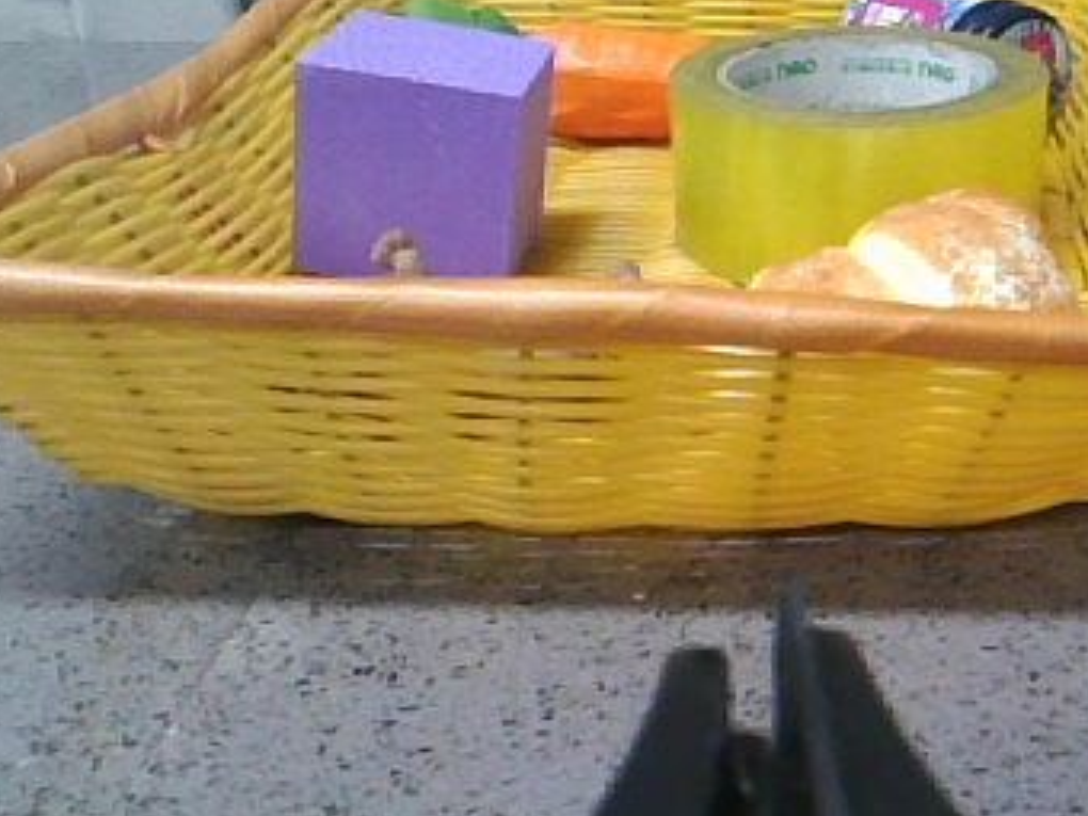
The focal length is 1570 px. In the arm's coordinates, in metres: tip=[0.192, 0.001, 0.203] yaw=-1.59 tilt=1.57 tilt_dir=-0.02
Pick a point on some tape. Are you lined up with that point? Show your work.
Tape: pixel (862, 139)
Where the gripper would land if it went straight down: below the picture
Gap right in the picture ≈ 0.026 m
Gap up in the picture ≈ 0.305 m
Picture right, in the arm's axes = (cos(yaw), sin(yaw)) = (cos(-1.59), sin(-1.59)) = (-0.019, -1.000)
Picture up, in the arm's axes = (-sin(yaw), cos(yaw)) = (1.000, -0.019)
Move = gap right * picture right + gap up * picture up = 0.026 * (-0.019, -1.000) + 0.305 * (1.000, -0.019) = (0.305, -0.032) m
Target = tip + move = (0.192, 0.001) + (0.305, -0.032) = (0.497, -0.031) m
Distance to move = sqrt(0.305^2 + (-0.032)^2) = 0.307 m
Lined up (within 0.02 m)? 0.307 >= 0.02, so no
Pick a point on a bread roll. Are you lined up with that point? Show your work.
Bread roll: pixel (939, 257)
Where the gripper would land if it went straight down: below the picture
Gap right in the picture ≈ 0.035 m
Gap up in the picture ≈ 0.205 m
Picture right, in the arm's axes = (cos(yaw), sin(yaw)) = (cos(-1.59), sin(-1.59)) = (-0.019, -1.000)
Picture up, in the arm's axes = (-sin(yaw), cos(yaw)) = (1.000, -0.019)
Move = gap right * picture right + gap up * picture up = 0.035 * (-0.019, -1.000) + 0.205 * (1.000, -0.019) = (0.204, -0.039) m
Target = tip + move = (0.192, 0.001) + (0.204, -0.039) = (0.396, -0.038) m
Distance to move = sqrt(0.204^2 + (-0.039)^2) = 0.208 m
Lined up (within 0.02 m)? 0.208 >= 0.02, so no
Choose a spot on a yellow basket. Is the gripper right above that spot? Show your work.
Yellow basket: pixel (587, 411)
Where the gripper would land if it went straight down: below the picture
Gap right in the picture ≈ -0.033 m
Gap up in the picture ≈ 0.158 m
Picture right, in the arm's axes = (cos(yaw), sin(yaw)) = (cos(-1.59), sin(-1.59)) = (-0.019, -1.000)
Picture up, in the arm's axes = (-sin(yaw), cos(yaw)) = (1.000, -0.019)
Move = gap right * picture right + gap up * picture up = -0.033 * (-0.019, -1.000) + 0.158 * (1.000, -0.019) = (0.159, 0.030) m
Target = tip + move = (0.192, 0.001) + (0.159, 0.030) = (0.351, 0.031) m
Distance to move = sqrt(0.159^2 + 0.030^2) = 0.162 m
Lined up (within 0.02 m)? 0.162 >= 0.02, so no
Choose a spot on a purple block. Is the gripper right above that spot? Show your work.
Purple block: pixel (424, 139)
Where the gripper would land if it went straight down: below the picture
Gap right in the picture ≈ -0.089 m
Gap up in the picture ≈ 0.305 m
Picture right, in the arm's axes = (cos(yaw), sin(yaw)) = (cos(-1.59), sin(-1.59)) = (-0.019, -1.000)
Picture up, in the arm's axes = (-sin(yaw), cos(yaw)) = (1.000, -0.019)
Move = gap right * picture right + gap up * picture up = -0.089 * (-0.019, -1.000) + 0.305 * (1.000, -0.019) = (0.307, 0.083) m
Target = tip + move = (0.192, 0.001) + (0.307, 0.083) = (0.499, 0.084) m
Distance to move = sqrt(0.307^2 + 0.083^2) = 0.318 m
Lined up (within 0.02 m)? 0.318 >= 0.02, so no
